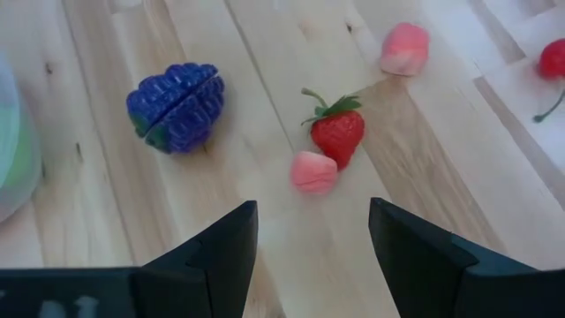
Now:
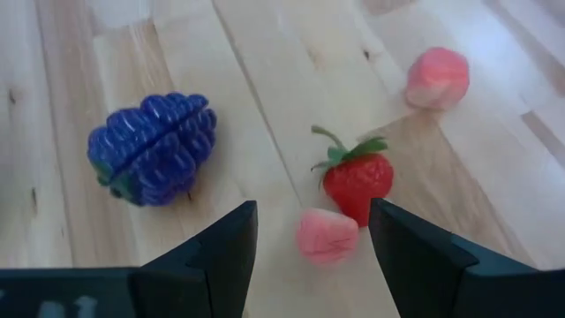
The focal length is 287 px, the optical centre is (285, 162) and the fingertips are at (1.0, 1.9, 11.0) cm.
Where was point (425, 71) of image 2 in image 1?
[394, 44]
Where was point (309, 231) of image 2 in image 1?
[299, 168]
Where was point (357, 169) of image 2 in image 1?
[336, 122]
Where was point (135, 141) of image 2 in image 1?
[165, 101]
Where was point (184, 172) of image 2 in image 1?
[201, 126]
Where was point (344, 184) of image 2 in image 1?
[326, 133]
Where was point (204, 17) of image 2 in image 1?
out of view
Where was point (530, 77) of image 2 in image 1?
[484, 47]
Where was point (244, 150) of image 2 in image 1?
[247, 109]
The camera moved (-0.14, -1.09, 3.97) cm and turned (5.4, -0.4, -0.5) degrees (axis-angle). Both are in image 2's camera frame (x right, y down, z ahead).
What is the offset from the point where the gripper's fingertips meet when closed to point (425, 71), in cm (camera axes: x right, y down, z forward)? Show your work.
In image 1: (394, 44)
Lens distortion: small
Without the rotation = (394, 44) rotated by (-5.4, 0.4, 0.5) degrees = (394, 75)
Disparity in x = 394 − 425 = -31 px
Pixels from centre = 394 − 285 = 109 px
Depth = (focal length × move right − pixels from centre × move ahead) / disparity = (287 × (-0.14) − 109 × 3.97) / (-31) = (-40.18 − 432.73) / (-31) = -472.91 / (-31) = 15.3 cm
Right of the camera = (x − centre x) × depth / focal length = (425 − 285) × 15.3 / 287 = 7.5 cm
Down from the camera = (y − centre y) × depth / focal length = (71 − 162) × 15.3 / 287 = -4.9 cm
From the fingertips = (right, down, depth) − fingertips = (7.5, -4.9, 15.3) − (1.0, 1.9, 11.0) = (6.5, -6.8, 4.3) cm
Between the fingers? no
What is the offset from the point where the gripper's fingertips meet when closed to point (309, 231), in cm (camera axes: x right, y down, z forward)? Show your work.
In image 1: (299, 168)
Lens distortion: small
Without the rotation = (299, 168) rotated by (-5.4, 0.4, 0.5) degrees = (301, 195)
Disparity in y = 195 − 231 = -36 px
Pixels from centre = 195 − 162 = 33 px
Depth = (focal length × move down − pixels from centre × move ahead) / disparity = (287 × (-1.09) − 33 × 3.97) / (-36) = (-312.83 − 131.01) / (-36) = -443.84 / (-36) = 12.3 cm
Right of the camera = (x − centre x) × depth / focal length = (309 − 285) × 12.3 / 287 = 1.0 cm
Down from the camera = (y − centre y) × depth / focal length = (231 − 162) × 12.3 / 287 = 3.0 cm
From the fingertips = (right, down, depth) − fingertips = (1.0, 3.0, 12.3) − (1.0, 1.9, 11.0) = (0.0, 1.1, 1.3) cm
Between the fingers? maybe
